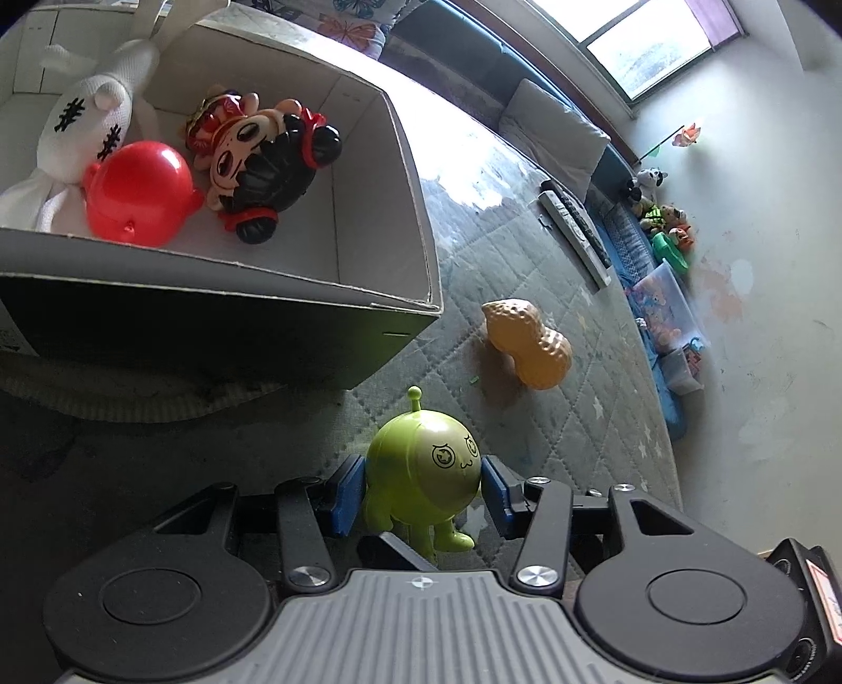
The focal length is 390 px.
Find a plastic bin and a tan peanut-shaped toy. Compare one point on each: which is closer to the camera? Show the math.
Plastic bin: at (671, 321), depth ≈ 156.2 cm
Tan peanut-shaped toy: at (542, 352), depth ≈ 25.2 cm
Depths: 25.2 < 156.2
Closer to the camera: tan peanut-shaped toy
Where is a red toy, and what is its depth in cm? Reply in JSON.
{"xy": [141, 193], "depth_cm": 10.6}
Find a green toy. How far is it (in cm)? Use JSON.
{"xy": [422, 461], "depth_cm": 13.2}
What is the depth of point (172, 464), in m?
0.12
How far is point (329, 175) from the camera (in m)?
0.24
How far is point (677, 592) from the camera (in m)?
0.05
